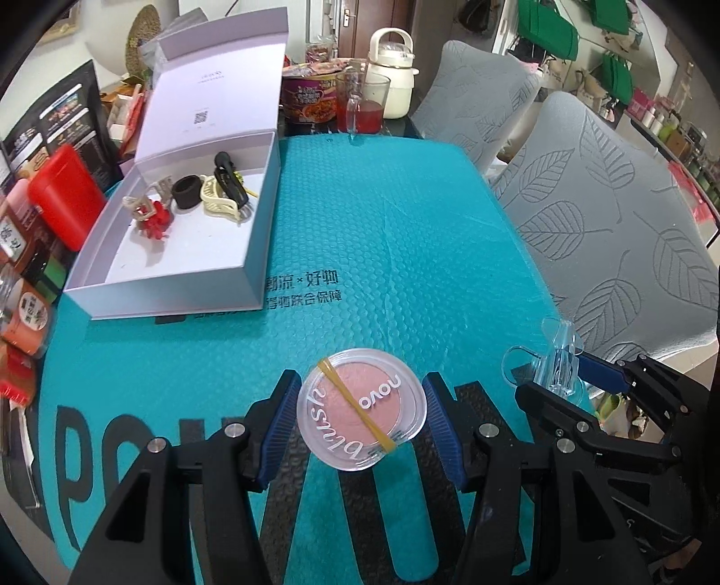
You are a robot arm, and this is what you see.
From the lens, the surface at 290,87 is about 358 millimeters away.
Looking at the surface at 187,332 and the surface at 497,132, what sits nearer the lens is the surface at 187,332.
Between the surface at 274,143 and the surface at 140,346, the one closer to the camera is the surface at 140,346.
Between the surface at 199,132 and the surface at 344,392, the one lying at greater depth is the surface at 199,132.
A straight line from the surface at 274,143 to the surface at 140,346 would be 269 millimeters long.
